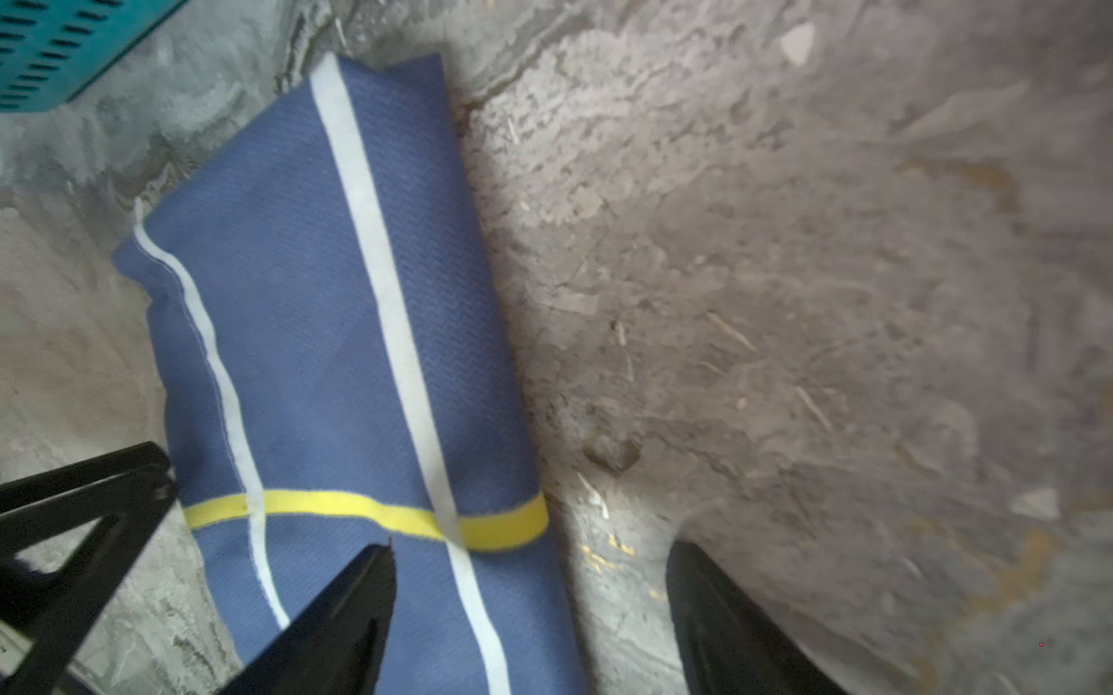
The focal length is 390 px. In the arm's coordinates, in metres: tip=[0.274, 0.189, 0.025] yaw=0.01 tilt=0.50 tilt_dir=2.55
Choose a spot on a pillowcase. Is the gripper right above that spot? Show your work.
Pillowcase: at (338, 337)
Spot straight below the gripper: (559, 540)
Gap right in the image ≈ -0.059 m
Gap up in the image ≈ 0.050 m
Image right, in the arm's axes = (cos(yaw), sin(yaw)) = (cos(0.01), sin(0.01)) = (1.000, 0.010)
Image up, in the arm's axes = (-sin(yaw), cos(yaw)) = (-0.010, 1.000)
Move = gap right × image right + gap up × image up = -0.059 × (1.000, 0.010) + 0.050 × (-0.010, 1.000) = (-0.059, 0.049) m
New position = tip + move = (0.274, 0.189) + (-0.059, 0.049) = (0.215, 0.238) m
Length of the move = √((-0.059)² + 0.049²) = 0.077 m
Lined up (within 0.02 m)? 0.077 ≥ 0.02, so no
